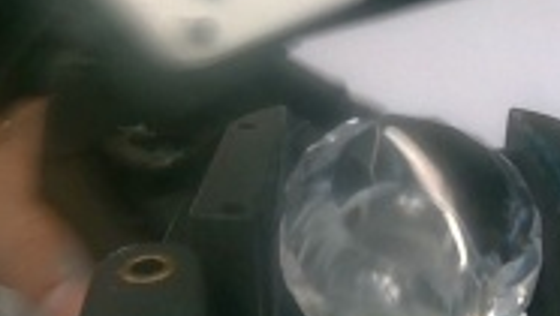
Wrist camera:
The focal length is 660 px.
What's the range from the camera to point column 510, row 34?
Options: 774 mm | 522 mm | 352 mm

522 mm

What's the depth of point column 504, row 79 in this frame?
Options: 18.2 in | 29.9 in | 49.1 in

18.2 in

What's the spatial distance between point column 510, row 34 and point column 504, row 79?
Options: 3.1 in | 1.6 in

3.1 in

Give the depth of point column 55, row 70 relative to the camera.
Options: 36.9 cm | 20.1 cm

20.1 cm

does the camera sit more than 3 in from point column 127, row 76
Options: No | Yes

Yes

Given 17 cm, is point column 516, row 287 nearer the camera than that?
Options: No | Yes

Yes

